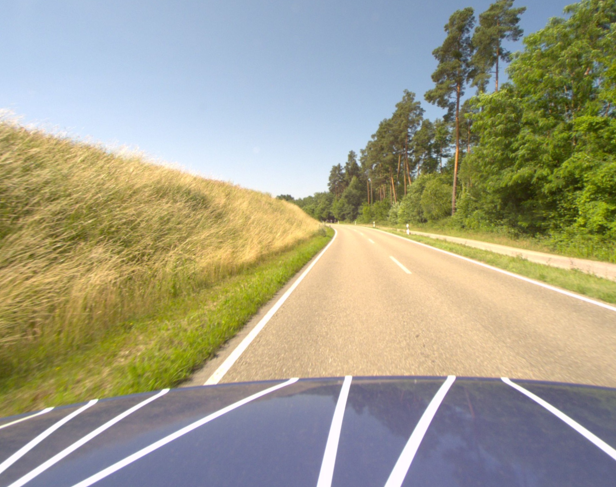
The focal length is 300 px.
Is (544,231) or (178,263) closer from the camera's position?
(178,263)

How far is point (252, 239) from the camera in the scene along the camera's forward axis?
41.5 ft

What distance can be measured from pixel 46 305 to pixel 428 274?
8256 mm

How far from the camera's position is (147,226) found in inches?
385

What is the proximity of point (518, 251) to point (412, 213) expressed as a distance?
38.6 meters

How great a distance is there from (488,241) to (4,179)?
79.9 ft

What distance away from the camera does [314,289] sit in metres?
7.76

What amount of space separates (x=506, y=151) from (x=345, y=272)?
42.1 ft

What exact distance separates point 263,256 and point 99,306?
621cm

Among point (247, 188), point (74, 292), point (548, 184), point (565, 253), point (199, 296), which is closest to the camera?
point (74, 292)

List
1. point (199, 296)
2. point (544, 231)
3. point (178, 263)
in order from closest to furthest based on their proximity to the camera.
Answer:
point (199, 296)
point (178, 263)
point (544, 231)

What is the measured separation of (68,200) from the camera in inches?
292

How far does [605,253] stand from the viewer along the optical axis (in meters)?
10.8

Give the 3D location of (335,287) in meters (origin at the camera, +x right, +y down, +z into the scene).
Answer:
(0.75, 1.10, 7.77)

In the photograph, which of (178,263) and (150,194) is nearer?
(178,263)

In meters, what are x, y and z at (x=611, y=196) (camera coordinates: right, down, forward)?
(13.66, -2.06, 11.82)

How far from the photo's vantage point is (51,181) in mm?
8051

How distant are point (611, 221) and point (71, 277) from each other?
17.2 m

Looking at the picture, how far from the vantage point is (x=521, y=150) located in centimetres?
1776

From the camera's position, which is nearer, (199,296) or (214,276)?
(199,296)

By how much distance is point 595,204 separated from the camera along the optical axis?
12.2 meters

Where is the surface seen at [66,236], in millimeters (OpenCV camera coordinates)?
(-4875, -169, 7062)

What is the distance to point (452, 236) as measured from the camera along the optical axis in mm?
29179
